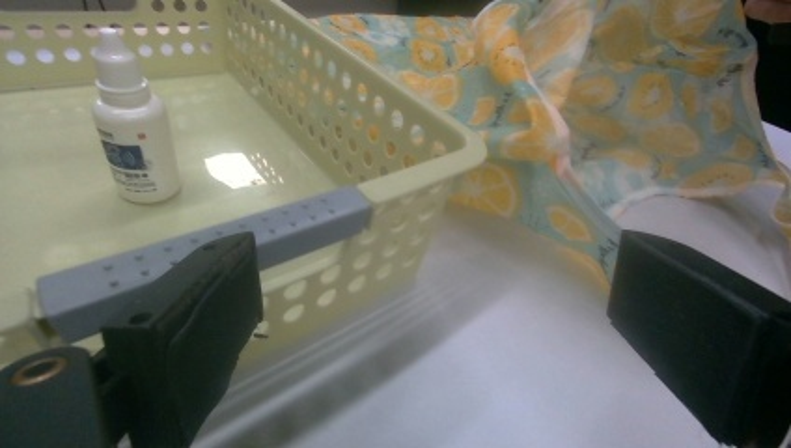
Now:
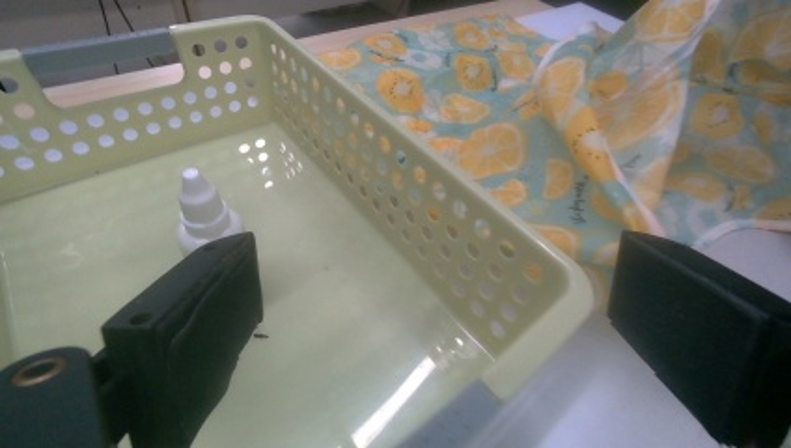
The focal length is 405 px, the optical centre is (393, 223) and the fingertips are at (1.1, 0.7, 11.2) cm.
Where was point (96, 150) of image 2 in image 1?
[33, 63]
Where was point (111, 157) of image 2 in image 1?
[49, 75]
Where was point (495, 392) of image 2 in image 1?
[368, 196]
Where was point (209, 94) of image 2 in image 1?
[161, 30]
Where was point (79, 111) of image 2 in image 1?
[17, 17]
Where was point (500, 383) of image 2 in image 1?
[376, 190]
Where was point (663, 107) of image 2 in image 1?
[572, 31]
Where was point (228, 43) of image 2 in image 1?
out of view
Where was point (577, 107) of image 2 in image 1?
[504, 30]
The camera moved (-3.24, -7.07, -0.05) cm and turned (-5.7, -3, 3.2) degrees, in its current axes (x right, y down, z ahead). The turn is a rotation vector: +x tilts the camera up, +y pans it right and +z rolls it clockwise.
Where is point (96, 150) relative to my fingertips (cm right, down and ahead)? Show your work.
In image 1: (33, 63)
Lens distortion: small
Corrected for the turn = (33, 63) rotated by (5.7, 3, -3.2) degrees = (46, 43)
Shift in y = 43 - 150 = -107 px
Pixels from centre = 43 - 223 = -180 px
Depth = (focal length × move down - pixels from centre × move ahead) / shift = (405 × (-7.07) - (-180) × (-0.05)) / (-107) = (-2863.35 - 9) / (-107) = -2872.35 / (-107) = 26.8 cm
Right of the camera ≈ -19.9 cm
Down from the camera ≈ -4.9 cm
Offset = (right, down, depth) - fingertips = (-19.9, -4.9, 26.8) - (1.1, 0.7, 11.2) = (-21.0, -5.6, 15.6) cm
Would the fingertips close on that exact spot? no
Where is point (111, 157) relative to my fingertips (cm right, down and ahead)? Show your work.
In image 1: (49, 75)
Lens distortion: small
Corrected for the turn = (49, 75) rotated by (5.7, 3, -3.2) degrees = (63, 54)
Shift in y = 54 - 157 = -103 px
Pixels from centre = 54 - 223 = -169 px
Depth = (focal length × move down - pixels from centre × move ahead) / shift = (405 × (-7.07) - (-169) × (-0.05)) / (-103) = (-2863.35 - 8.45) / (-103) = -2871.8 / (-103) = 27.9 cm
Right of the camera ≈ -19.7 cm
Down from the camera ≈ -4.6 cm
Offset = (right, down, depth) - fingertips = (-19.7, -4.6, 27.9) - (1.1, 0.7, 11.2) = (-20.8, -5.3, 16.7) cm
Would the fingertips close on that exact spot? no
